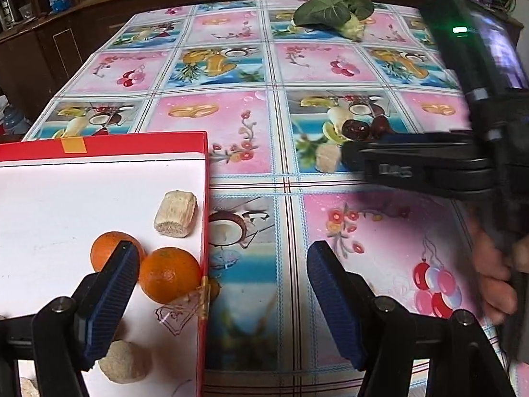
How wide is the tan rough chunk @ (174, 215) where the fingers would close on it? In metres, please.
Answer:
Best guess: 0.023 metres.
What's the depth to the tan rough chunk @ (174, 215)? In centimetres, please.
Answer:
The depth is 18.4 centimetres.
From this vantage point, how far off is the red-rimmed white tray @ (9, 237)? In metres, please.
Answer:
Depth: 0.192 metres.
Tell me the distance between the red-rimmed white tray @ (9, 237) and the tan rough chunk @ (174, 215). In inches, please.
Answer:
That's roughly 5.8 inches.
